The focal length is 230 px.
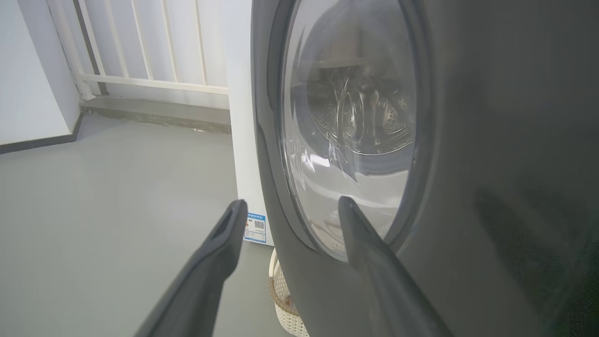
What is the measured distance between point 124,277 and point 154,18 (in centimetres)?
117.8

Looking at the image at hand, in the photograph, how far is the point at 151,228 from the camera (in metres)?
0.684

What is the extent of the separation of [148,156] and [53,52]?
2.317 feet

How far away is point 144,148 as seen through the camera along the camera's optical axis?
1.081m

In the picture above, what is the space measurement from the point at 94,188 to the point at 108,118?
0.764 meters

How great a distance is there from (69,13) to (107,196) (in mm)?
1072

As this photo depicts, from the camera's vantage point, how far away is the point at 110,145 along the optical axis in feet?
3.550

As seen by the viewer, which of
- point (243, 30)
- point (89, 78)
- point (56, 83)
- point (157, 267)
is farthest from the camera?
point (89, 78)

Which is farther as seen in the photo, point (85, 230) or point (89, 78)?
point (89, 78)

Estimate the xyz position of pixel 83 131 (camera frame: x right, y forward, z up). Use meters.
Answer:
(-1.148, 1.189, 0.182)

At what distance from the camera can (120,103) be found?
135.8 centimetres

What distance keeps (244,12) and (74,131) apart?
1.251 meters

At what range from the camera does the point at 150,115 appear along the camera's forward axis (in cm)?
126.6

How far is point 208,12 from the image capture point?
105.4 centimetres

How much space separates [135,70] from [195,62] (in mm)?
386

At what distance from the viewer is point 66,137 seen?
3.438ft

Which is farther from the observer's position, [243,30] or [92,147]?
[92,147]

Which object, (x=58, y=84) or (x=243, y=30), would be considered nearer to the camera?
(x=243, y=30)

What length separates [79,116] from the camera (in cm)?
122.5

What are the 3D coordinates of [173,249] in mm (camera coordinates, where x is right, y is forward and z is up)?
(-344, 628, -232)

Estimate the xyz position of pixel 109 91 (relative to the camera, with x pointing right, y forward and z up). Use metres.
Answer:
(-1.185, 1.404, 0.462)

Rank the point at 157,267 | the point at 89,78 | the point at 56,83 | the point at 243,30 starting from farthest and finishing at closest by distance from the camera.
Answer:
the point at 89,78, the point at 56,83, the point at 157,267, the point at 243,30

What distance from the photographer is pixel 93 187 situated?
2.681 feet
